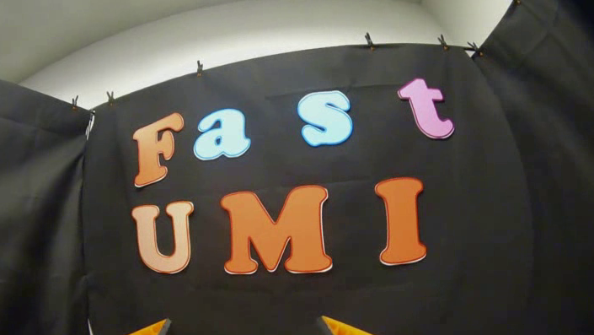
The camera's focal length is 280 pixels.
**Question:** Camera-to-spot at pixel <341, 99> range? In centimetres, please. No need to be exact.
**Answer:** 101

**Question:** In this picture, how far from the camera is the spot at pixel <206, 21>? In centimetres, please. No need to be exact.
**Answer:** 169

**Question:** Are the camera and the spot at pixel <143, 296> more than 51 cm apart?
**Answer:** yes

**Question:** What's the distance from my viewpoint to the spot at pixel <120, 23>? In centimetres, please. No need to be exact.
**Answer:** 173

**Question:** Please report the distance between the lens and the spot at pixel <414, 169>. In centimetres, please. No need to be exact.
**Answer:** 87

**Question:** How much distance separates the camera from the spot at pixel <259, 1>? In centimetres, please. No need to be exact.
**Answer:** 176

**Question:** What's the z-distance of the spot at pixel <185, 67> from the camera? In centimetres, please. No need to be exact.
**Answer:** 143

